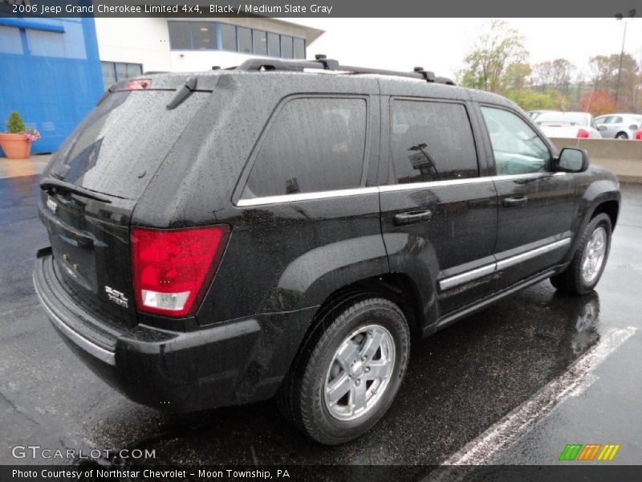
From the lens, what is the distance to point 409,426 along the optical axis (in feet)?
8.77

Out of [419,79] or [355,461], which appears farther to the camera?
[419,79]

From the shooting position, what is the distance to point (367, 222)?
7.72 feet

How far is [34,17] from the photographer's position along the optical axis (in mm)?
14961

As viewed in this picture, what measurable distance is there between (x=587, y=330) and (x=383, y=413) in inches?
85.7

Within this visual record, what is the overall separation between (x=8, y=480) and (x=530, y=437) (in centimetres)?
270

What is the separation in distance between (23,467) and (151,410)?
2.22ft

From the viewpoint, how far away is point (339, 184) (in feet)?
7.58

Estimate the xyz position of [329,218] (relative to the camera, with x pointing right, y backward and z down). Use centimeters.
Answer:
(4, -221, -11)

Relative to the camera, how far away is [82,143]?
2.58m

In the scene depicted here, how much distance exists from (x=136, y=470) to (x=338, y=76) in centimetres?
225

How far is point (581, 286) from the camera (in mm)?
4441

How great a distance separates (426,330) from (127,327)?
172 cm

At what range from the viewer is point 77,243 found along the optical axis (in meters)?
2.29

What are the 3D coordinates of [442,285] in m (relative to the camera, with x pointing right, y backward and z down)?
(0.75, -2.85, 0.27)

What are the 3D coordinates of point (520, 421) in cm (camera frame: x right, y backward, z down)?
(116, -270, 105)

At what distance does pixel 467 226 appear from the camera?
294 centimetres

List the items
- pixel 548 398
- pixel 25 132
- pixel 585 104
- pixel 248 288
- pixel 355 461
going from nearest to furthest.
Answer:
pixel 248 288
pixel 355 461
pixel 548 398
pixel 25 132
pixel 585 104

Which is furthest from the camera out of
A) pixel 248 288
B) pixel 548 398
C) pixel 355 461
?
pixel 548 398

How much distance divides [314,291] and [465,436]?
4.17ft

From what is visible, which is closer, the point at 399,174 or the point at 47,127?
the point at 399,174

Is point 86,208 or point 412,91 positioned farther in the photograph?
point 412,91

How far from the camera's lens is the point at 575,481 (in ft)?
7.50
